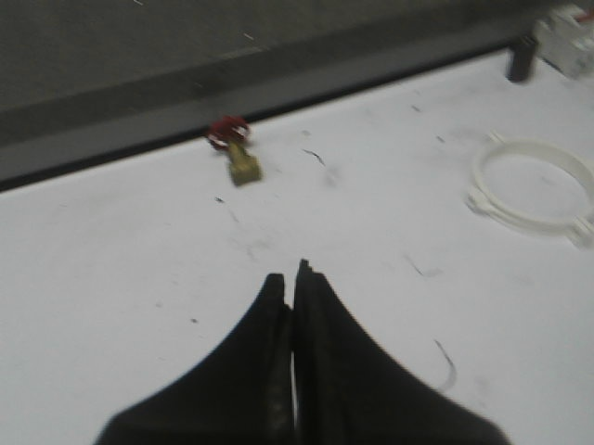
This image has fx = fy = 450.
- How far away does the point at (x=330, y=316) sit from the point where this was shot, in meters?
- 0.096m
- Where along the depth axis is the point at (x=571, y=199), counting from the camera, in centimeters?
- 46.6cm
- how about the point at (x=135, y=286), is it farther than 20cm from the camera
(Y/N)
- Y
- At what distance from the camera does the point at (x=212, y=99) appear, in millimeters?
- 549mm
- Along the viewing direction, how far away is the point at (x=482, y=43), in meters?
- 0.653m
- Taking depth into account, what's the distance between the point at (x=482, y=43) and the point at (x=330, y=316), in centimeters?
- 66.2cm
